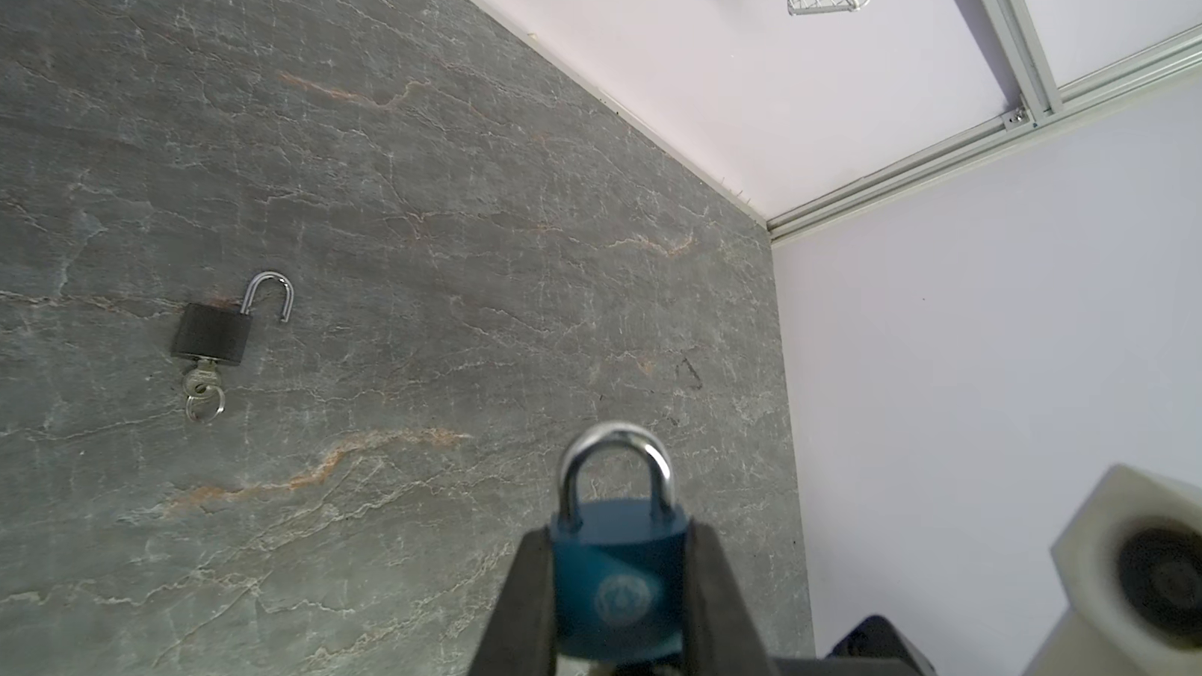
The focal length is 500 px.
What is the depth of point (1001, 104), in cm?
67.2
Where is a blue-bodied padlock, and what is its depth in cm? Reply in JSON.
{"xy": [615, 538], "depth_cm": 8.8}
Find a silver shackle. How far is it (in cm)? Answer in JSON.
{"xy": [606, 435], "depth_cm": 8.7}
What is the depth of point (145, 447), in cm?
26.4
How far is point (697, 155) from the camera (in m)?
0.755
